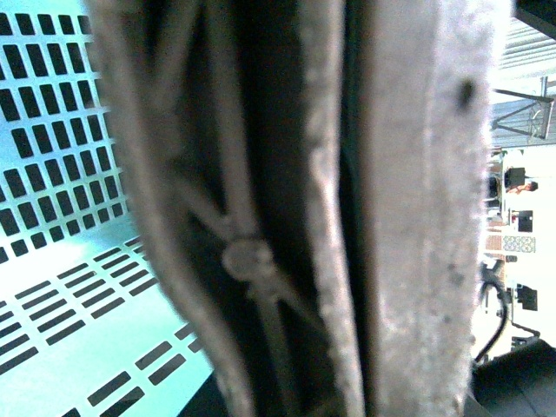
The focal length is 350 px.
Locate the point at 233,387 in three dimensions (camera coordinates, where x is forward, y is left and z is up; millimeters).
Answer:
(59, 7, -30)

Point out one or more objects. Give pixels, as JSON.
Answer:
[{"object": "brown lattice handle", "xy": [248, 255]}]

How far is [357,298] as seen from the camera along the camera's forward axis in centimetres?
5.6

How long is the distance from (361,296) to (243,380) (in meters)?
0.03

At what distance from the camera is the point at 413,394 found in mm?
58

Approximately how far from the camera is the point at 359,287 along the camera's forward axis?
2.17 inches

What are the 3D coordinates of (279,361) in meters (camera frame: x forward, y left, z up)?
(0.059, 0.000, -0.025)

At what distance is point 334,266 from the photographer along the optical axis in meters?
0.05

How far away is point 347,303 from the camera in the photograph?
2.12 inches

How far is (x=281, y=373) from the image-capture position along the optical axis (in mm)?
60

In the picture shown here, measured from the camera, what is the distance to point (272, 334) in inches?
2.27

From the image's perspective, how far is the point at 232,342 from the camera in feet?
0.19
